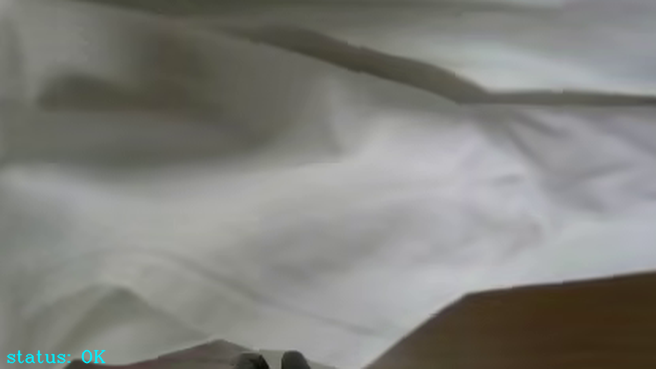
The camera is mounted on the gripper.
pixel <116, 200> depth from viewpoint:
18.5 cm
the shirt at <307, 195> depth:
19.7 cm
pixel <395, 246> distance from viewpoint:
20.6 cm
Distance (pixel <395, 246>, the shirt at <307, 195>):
4.1 cm
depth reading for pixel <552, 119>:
20.6 cm
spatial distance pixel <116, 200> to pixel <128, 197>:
0.5 cm
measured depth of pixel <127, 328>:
19.3 cm
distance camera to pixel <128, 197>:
18.5 cm
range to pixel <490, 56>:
19.8 cm
